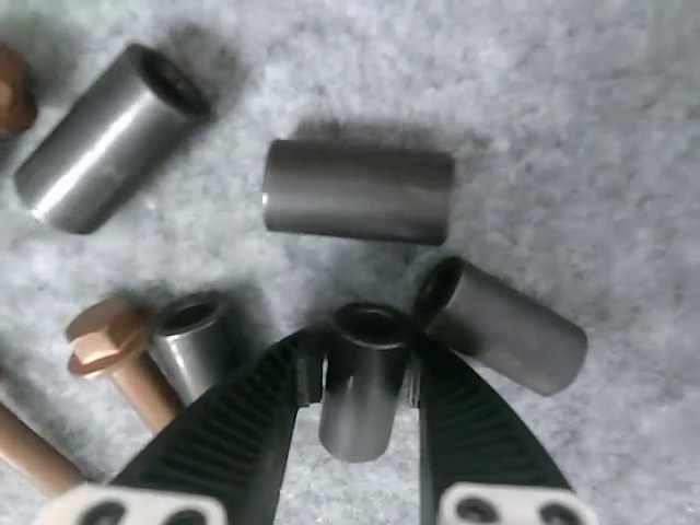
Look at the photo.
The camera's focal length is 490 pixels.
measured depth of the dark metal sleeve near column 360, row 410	10.7 cm
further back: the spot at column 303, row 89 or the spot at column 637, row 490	the spot at column 637, row 490
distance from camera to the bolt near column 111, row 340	10.4 cm
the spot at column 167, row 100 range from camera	8.4 cm
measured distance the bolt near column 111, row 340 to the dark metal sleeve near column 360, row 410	5.5 cm
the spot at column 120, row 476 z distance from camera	8.0 cm
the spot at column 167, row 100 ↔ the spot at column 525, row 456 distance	8.6 cm
